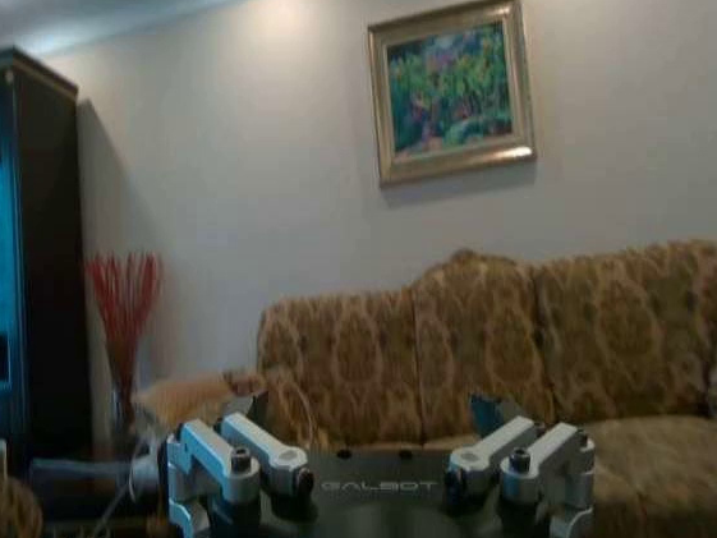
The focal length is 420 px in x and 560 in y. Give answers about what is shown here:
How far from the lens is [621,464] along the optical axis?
124.3cm

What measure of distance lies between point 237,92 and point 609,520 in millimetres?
2208

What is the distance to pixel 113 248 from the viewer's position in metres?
2.397

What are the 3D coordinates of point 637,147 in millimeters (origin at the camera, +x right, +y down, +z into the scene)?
(1316, -431, 1997)

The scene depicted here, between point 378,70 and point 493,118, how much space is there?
2.021ft

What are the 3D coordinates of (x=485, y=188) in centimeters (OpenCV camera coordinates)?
(63.4, -30.4, 211.0)

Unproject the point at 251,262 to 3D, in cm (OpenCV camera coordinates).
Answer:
(-58.8, -2.7, 225.3)

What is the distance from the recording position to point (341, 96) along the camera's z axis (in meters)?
2.238

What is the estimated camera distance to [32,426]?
2002 mm

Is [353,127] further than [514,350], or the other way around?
[353,127]

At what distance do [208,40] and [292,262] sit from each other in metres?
1.116

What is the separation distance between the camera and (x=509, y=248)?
206.9 centimetres

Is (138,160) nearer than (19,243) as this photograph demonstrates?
No

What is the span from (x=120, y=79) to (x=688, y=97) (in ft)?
9.952

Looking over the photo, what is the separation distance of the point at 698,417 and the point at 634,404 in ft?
0.695

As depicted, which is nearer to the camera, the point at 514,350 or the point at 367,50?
the point at 514,350

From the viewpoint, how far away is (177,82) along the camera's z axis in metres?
2.398

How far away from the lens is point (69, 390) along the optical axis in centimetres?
223.9

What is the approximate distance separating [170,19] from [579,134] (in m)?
2.320

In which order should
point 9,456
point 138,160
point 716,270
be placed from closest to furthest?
point 716,270 < point 9,456 < point 138,160

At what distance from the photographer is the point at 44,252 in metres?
2.143

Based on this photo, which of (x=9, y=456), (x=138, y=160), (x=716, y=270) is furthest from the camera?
(x=138, y=160)

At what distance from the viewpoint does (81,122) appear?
8.171 ft
